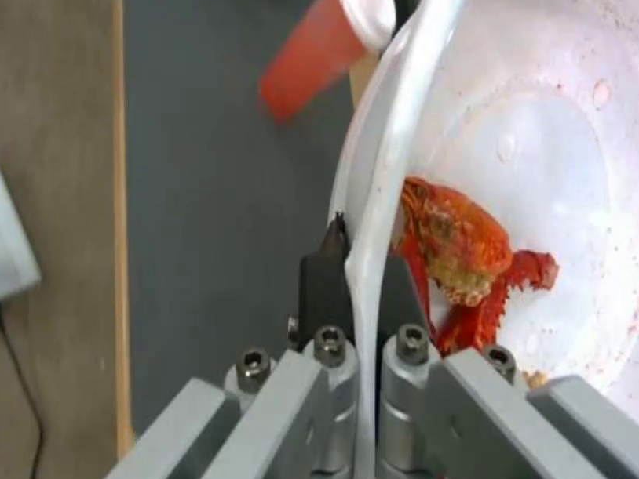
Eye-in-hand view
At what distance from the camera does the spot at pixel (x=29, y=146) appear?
Somewhere near 99.0 centimetres.
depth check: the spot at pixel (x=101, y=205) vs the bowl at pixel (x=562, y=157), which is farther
It would be the spot at pixel (x=101, y=205).
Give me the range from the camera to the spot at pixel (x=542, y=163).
18.9 centimetres or so.
